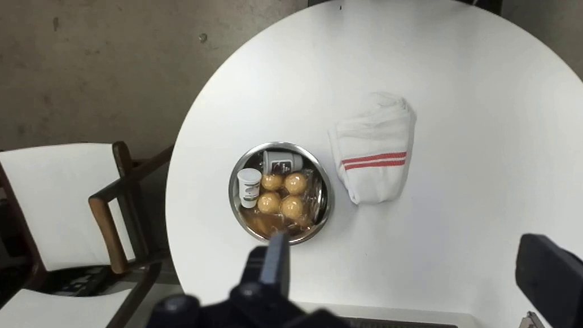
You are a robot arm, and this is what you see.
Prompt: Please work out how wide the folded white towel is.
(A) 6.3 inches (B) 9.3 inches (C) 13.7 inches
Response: A

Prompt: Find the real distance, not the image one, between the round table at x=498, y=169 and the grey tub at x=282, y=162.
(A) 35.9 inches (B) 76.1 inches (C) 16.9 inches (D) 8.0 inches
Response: C

